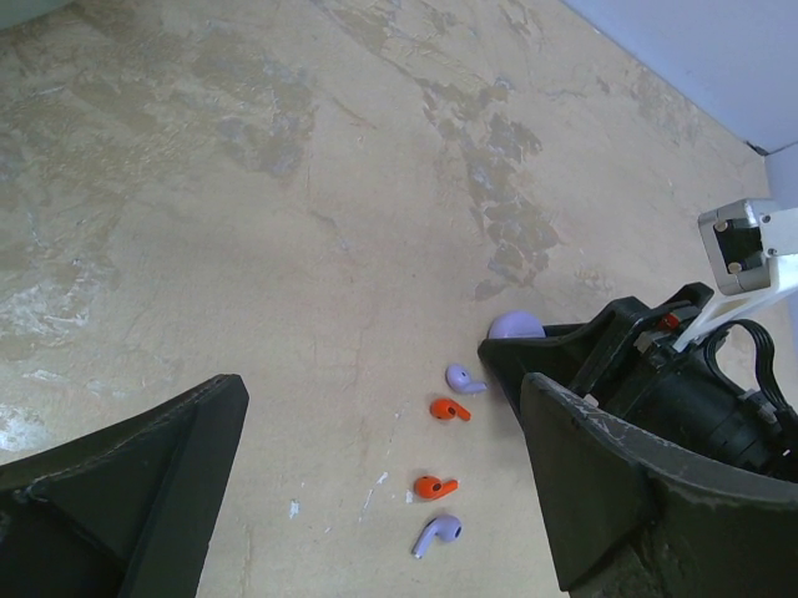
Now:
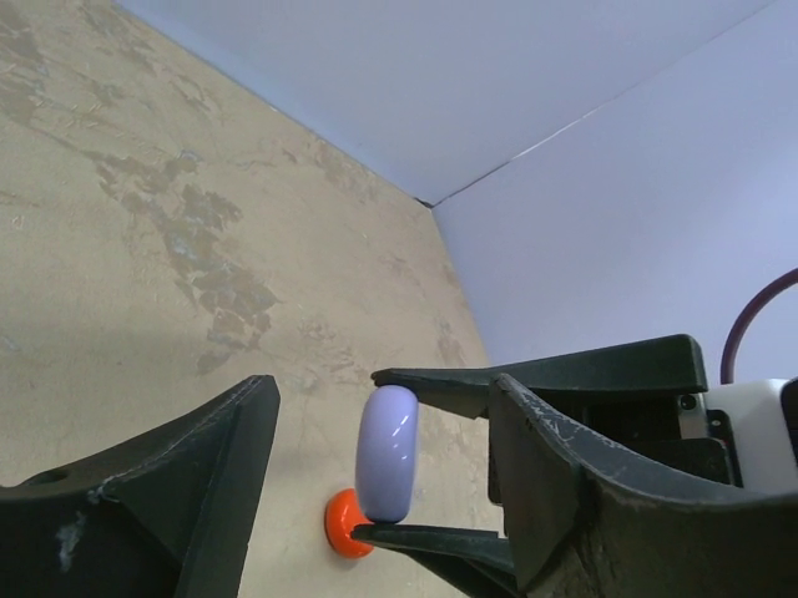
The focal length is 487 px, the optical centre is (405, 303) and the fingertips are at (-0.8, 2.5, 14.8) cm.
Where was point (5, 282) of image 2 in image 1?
[346, 192]
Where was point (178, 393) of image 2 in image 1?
[455, 312]
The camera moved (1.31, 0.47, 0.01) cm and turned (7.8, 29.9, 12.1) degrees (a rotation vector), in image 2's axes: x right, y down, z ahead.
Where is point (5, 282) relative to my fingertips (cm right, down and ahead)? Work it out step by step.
Match in image 1: (346, 192)
Lens distortion: small, but the shift is too small to rely on once the turn is undone
Estimated depth ≈ 24.7 cm
Right of the camera ≈ -20.6 cm
Down from the camera ≈ -1.1 cm
From the fingertips = (right, down, depth) − fingertips = (-20.6, -1.1, 24.7) − (-0.8, 2.5, 14.8) = (-19.8, -3.6, 9.9) cm
Is that point where the fingertips would close? no
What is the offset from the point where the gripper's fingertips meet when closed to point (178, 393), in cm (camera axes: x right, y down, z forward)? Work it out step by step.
Match in image 1: (455, 312)
Lens distortion: small, but the shift is too small to rely on once the turn is undone
Estimated depth ≈ 30.4 cm
Right of the camera ≈ -14.3 cm
Down from the camera ≈ 5.7 cm
From the fingertips = (right, down, depth) − fingertips = (-14.3, 5.7, 30.4) − (-0.8, 2.5, 14.8) = (-13.5, 3.2, 15.6) cm
Is that point where the fingertips would close? no
